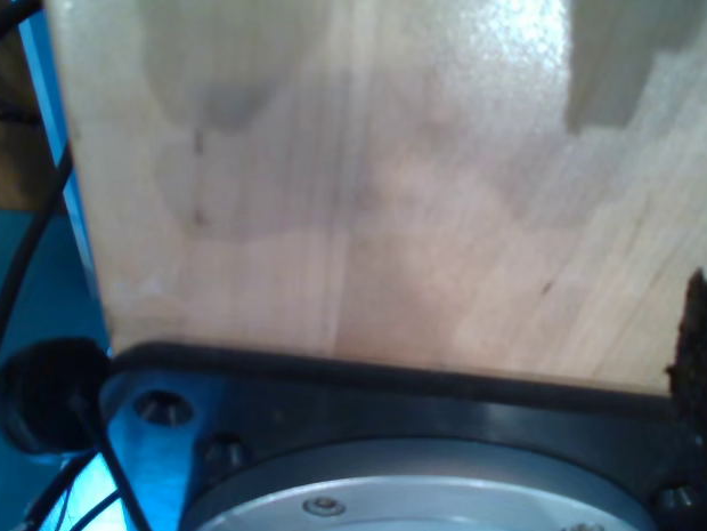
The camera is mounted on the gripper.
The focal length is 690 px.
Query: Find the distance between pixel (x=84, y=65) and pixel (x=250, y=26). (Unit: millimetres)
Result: 24 mm
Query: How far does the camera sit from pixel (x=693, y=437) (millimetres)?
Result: 142 mm
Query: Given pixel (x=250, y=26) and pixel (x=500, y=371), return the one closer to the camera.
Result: pixel (x=250, y=26)
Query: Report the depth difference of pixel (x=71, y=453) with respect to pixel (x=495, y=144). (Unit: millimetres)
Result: 44 mm
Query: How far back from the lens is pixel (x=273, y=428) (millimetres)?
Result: 142 mm
